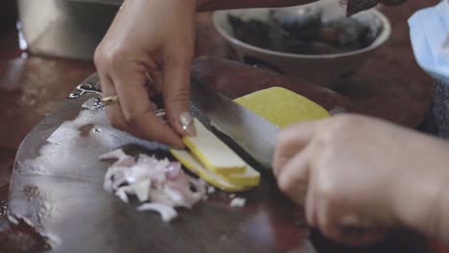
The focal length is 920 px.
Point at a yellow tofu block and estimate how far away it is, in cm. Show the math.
Pixel: (282, 106)
Endpoints: (235, 99), (329, 114)
Span in the image = √((329 - 235)² + (114 - 99)²) = 95 px
Real span ≈ 8.1 cm
Distance = focal length × real span / span in the image = 920 × 8.1 / 95 = 78.4 cm
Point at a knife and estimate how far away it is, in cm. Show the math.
Pixel: (236, 123)
Endpoints: (191, 85), (273, 152)
Span in the image = √((273 - 191)² + (152 - 85)²) = 106 px
Real span ≈ 8.9 cm
Distance = focal length × real span / span in the image = 920 × 8.9 / 106 = 77.2 cm
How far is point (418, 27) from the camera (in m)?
0.718
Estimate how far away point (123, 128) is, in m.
0.767
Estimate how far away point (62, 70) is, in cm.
108.9
